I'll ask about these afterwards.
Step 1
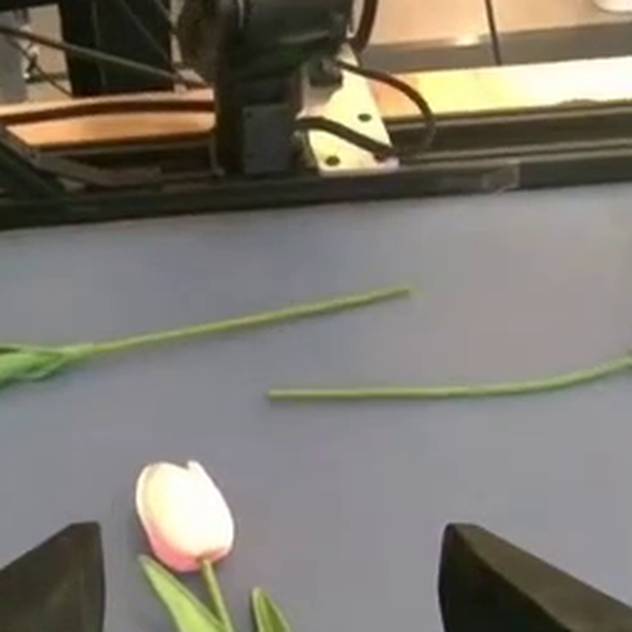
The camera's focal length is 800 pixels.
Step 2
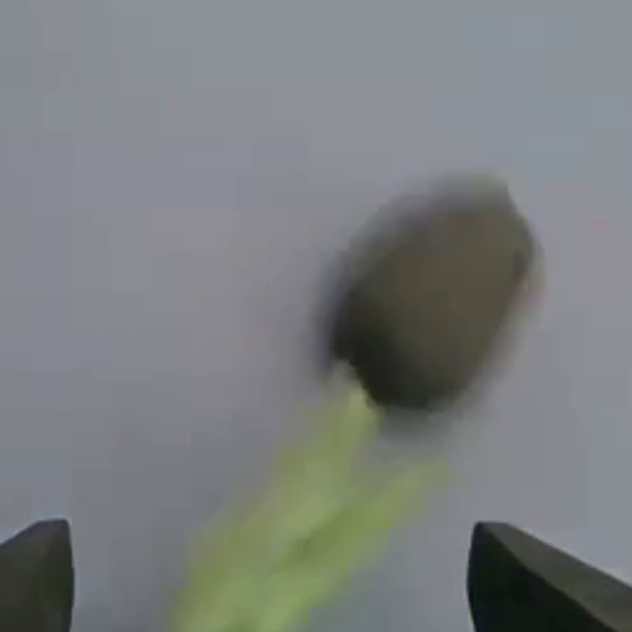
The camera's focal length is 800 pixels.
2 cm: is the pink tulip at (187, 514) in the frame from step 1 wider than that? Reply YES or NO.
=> YES
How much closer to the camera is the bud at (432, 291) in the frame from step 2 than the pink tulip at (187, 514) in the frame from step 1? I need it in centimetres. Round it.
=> 16 cm
